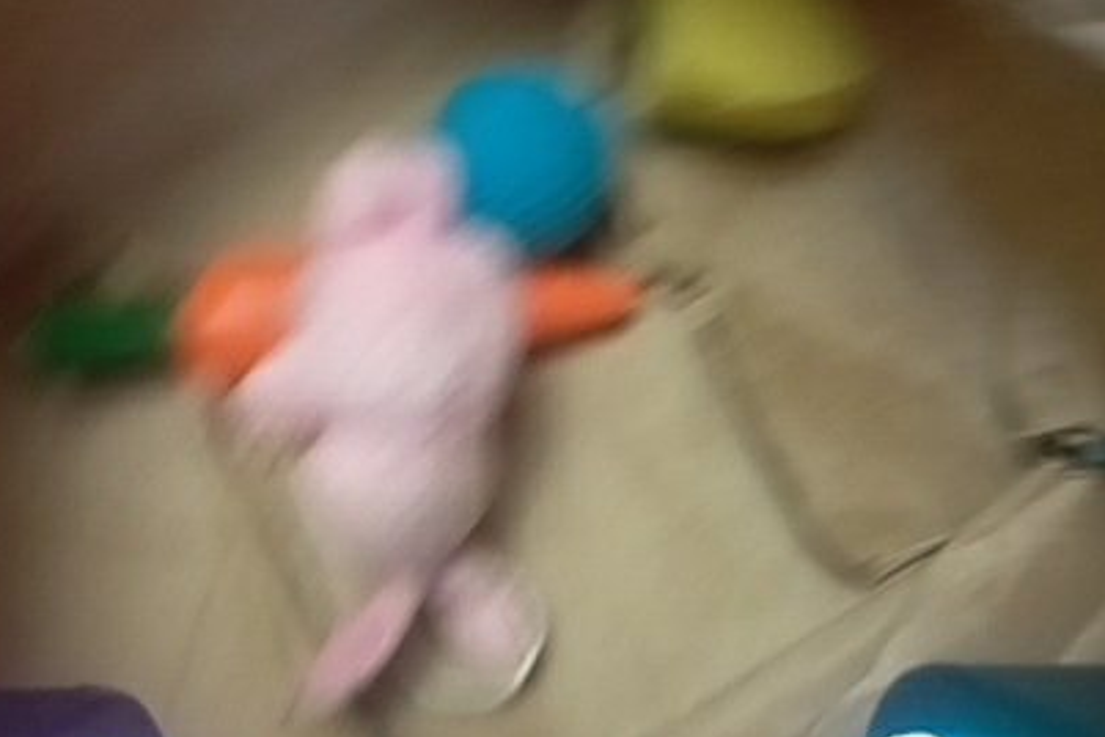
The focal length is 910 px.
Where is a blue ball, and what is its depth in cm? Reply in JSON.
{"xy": [523, 158], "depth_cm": 17.7}
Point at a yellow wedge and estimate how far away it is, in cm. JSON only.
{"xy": [740, 20], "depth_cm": 18.1}
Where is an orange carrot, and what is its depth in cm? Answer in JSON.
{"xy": [251, 309], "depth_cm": 18.2}
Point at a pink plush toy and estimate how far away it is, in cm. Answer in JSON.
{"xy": [394, 378], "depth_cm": 15.3}
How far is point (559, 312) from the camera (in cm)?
19.6
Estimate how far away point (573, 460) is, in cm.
20.0
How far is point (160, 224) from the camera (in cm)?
21.0
